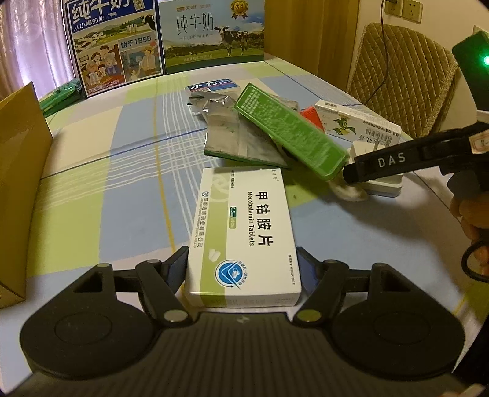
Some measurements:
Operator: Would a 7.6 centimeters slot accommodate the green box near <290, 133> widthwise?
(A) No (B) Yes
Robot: B
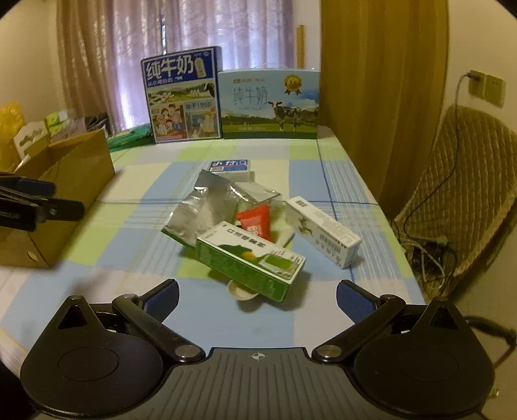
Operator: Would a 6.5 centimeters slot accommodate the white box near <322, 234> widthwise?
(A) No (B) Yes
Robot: B
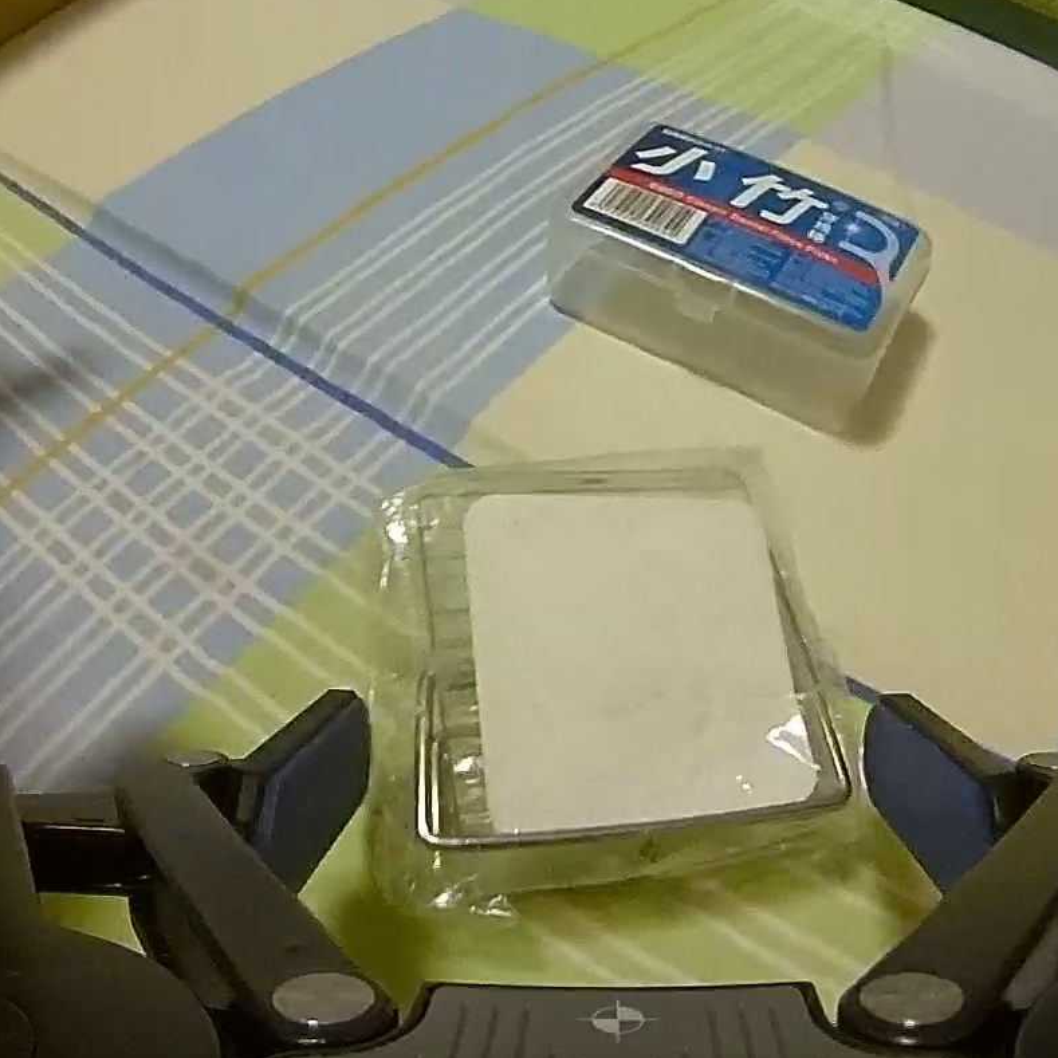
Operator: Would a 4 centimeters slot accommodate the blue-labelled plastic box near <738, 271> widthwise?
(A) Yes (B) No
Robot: B
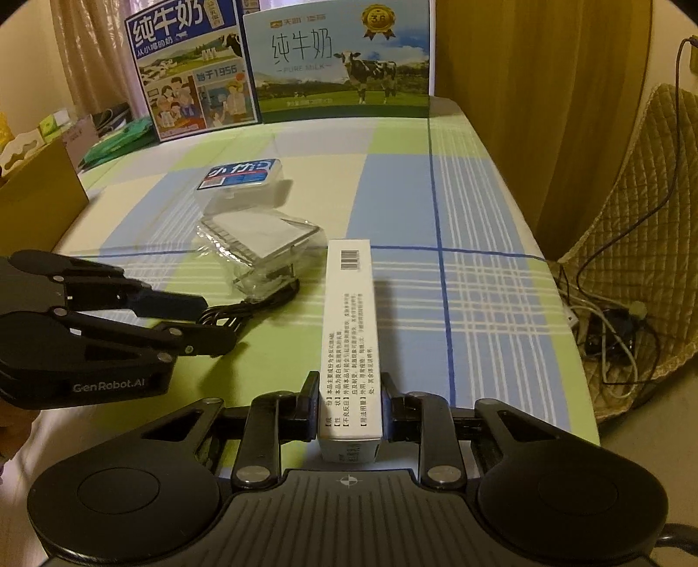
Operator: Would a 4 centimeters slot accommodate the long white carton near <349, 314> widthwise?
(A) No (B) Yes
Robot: B
